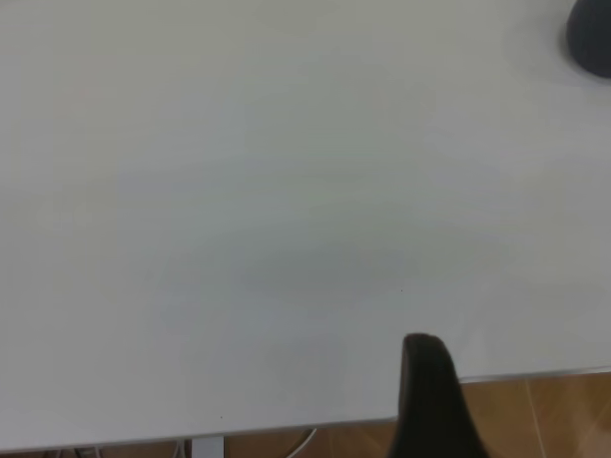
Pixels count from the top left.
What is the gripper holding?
The gripper does not appear to be holding anything.
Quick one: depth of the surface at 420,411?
Roughly 9.3 cm from the viewpoint.
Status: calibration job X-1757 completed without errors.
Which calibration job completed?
X-1757
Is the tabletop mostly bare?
Yes, mostly bare.
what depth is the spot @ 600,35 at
Roughly 54.4 cm from the viewpoint.
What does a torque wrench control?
How tightly a fastener is turned.
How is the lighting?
Dim and fairly even.
